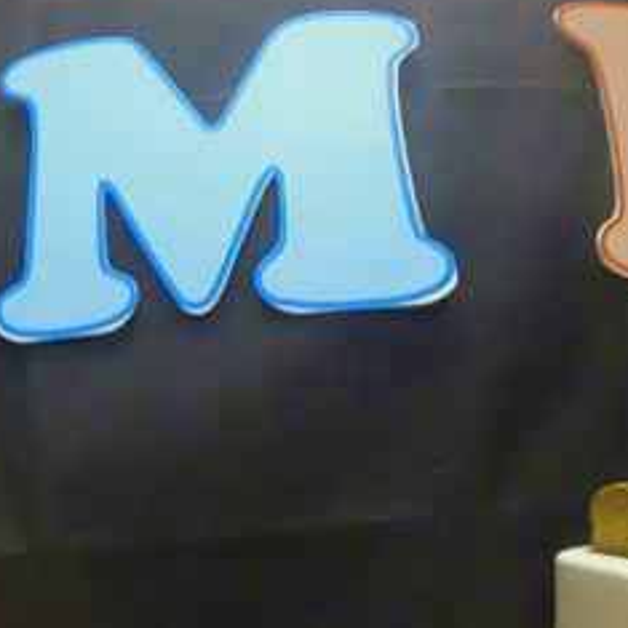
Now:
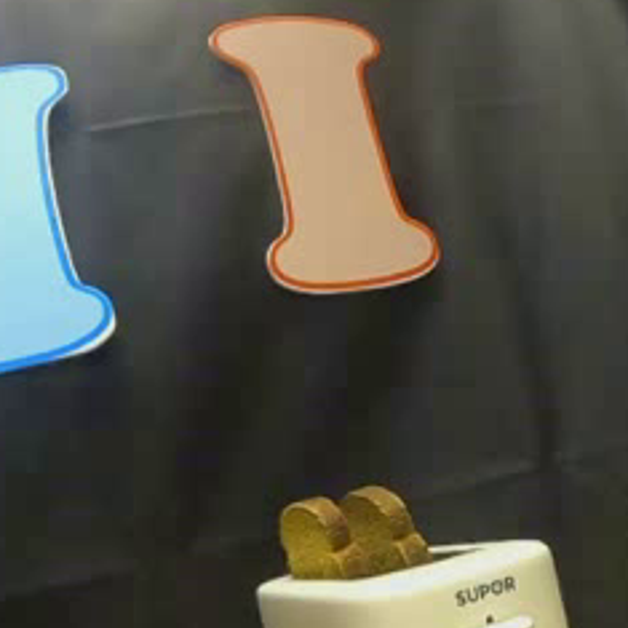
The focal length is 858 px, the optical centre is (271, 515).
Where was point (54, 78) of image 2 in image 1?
[405, 29]
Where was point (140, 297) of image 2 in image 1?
[477, 259]
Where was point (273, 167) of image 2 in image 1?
[608, 150]
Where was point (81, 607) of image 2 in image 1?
[379, 550]
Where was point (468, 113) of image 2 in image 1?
out of view
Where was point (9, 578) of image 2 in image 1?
[315, 512]
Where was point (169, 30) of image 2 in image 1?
out of view
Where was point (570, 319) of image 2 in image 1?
out of view
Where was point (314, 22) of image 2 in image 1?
out of view
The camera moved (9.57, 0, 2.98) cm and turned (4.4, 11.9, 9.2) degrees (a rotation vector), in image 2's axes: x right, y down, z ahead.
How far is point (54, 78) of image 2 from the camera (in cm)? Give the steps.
Match in image 1: (405, 29)
Lens distortion: too large to triangulate
Depth: about 67.8 cm
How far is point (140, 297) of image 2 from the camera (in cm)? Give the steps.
Match in image 1: (477, 259)
Lens distortion: too large to triangulate
Depth: about 65.9 cm
